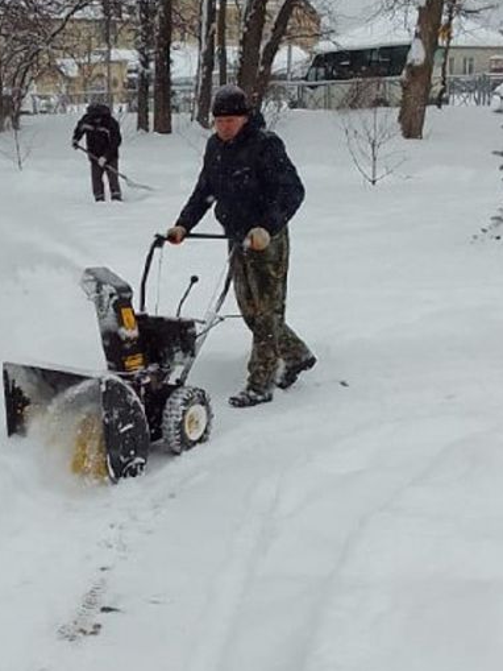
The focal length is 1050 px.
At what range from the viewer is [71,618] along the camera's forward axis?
3.74m

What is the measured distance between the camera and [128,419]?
195 inches

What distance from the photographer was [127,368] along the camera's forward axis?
517 cm

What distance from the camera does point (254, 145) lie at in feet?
20.0

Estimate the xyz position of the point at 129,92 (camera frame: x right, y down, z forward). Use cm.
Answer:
(-442, -879, 3765)

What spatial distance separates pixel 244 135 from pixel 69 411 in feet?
6.66

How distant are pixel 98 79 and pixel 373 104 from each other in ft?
122

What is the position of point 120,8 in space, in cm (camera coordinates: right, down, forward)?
(-366, -913, 2899)

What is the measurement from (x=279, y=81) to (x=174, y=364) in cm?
3008

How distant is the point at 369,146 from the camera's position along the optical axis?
1976 centimetres

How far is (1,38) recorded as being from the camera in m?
33.5

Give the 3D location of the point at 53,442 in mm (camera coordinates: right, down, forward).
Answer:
(-989, 533, 5149)

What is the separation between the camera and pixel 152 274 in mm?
9107

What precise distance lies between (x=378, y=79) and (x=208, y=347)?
23.9 metres

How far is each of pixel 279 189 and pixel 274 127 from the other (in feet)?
58.5

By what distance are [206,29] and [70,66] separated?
2253cm

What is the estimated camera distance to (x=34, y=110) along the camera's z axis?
42.3 m

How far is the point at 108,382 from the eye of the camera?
15.9 feet
